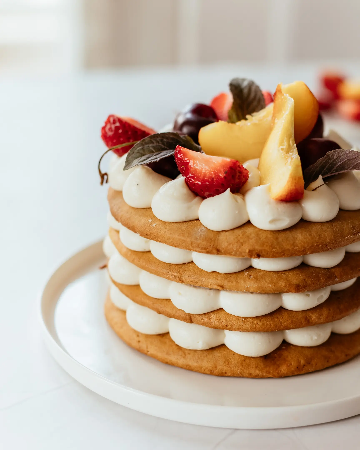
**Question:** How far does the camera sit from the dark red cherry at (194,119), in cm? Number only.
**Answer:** 45.8

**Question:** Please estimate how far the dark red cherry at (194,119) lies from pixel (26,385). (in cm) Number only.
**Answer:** 17.2

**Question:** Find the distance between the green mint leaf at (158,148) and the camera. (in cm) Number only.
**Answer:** 41.9

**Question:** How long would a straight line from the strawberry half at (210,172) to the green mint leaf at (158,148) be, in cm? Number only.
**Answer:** 3.6

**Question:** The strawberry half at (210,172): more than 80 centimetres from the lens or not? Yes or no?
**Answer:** no

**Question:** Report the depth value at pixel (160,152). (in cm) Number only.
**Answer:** 41.7

